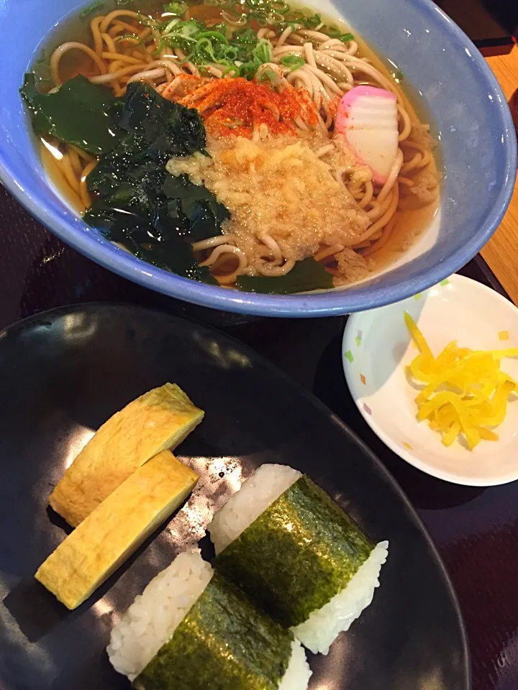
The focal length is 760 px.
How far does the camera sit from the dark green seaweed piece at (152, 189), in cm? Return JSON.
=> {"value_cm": 29.8}
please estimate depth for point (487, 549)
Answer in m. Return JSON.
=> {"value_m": 0.296}
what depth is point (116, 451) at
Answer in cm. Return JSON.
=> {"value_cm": 27.4}
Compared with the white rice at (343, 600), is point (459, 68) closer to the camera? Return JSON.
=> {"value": false}
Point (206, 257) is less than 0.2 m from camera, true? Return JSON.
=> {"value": false}
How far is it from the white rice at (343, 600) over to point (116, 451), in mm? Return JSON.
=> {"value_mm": 97}
